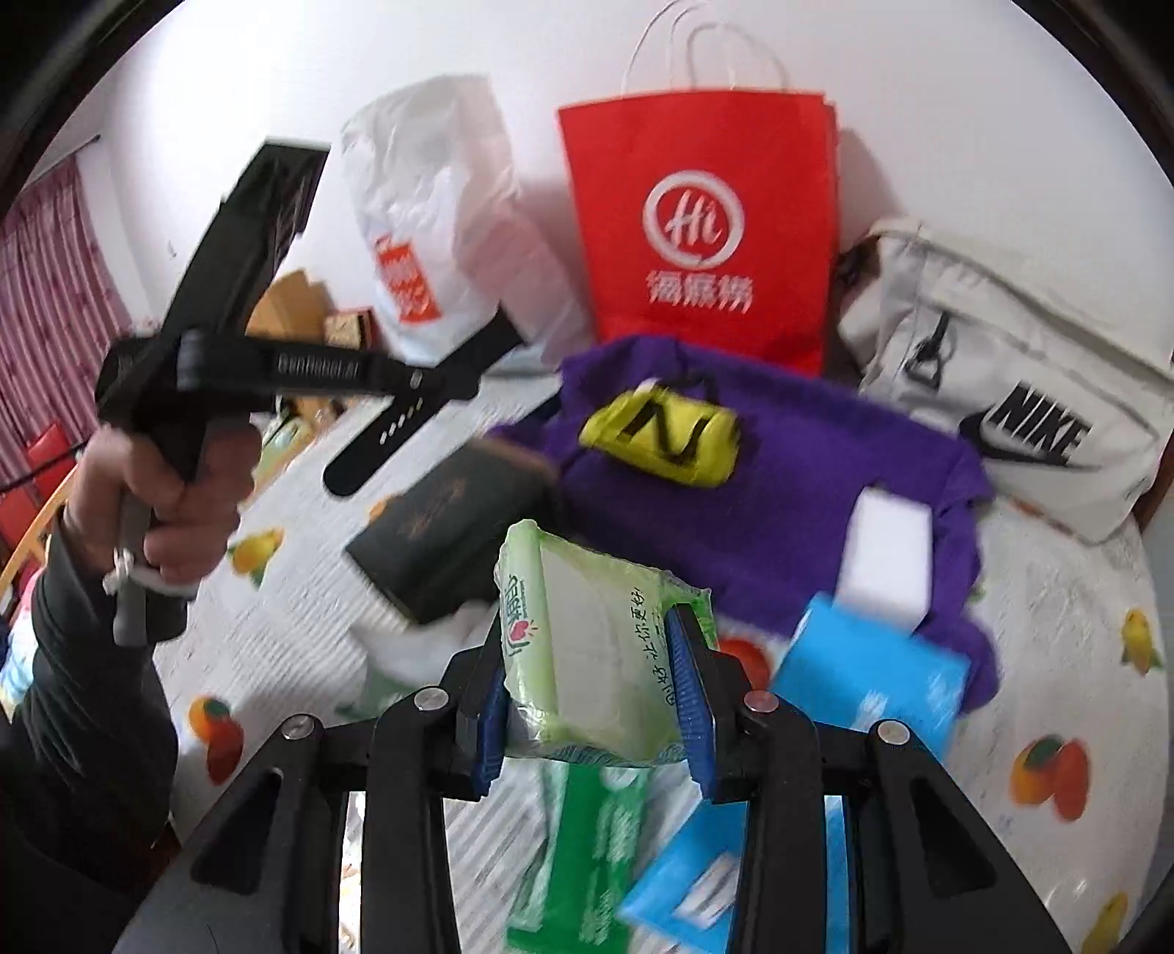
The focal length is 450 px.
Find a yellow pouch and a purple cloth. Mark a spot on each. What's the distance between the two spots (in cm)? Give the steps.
Yellow pouch: pixel (661, 434), depth ~ 33.6 cm
Purple cloth: pixel (771, 478), depth ~ 31.0 cm
Offset in the image plane ~ 8.5 cm
Depth offset = 33.6 - 31.0 = 2.6 cm
Straight-line distance = sqrt(offset in the image plane**2 + depth offset**2) = sqrt(8.5**2 + 2.6**2) = 8.9 cm
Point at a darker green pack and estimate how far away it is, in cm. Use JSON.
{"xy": [580, 845], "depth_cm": 15.8}
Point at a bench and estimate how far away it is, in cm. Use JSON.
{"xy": [309, 617], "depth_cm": 27.9}
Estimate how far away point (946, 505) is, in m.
0.23
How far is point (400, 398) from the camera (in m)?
0.19
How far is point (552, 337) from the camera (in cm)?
44.4
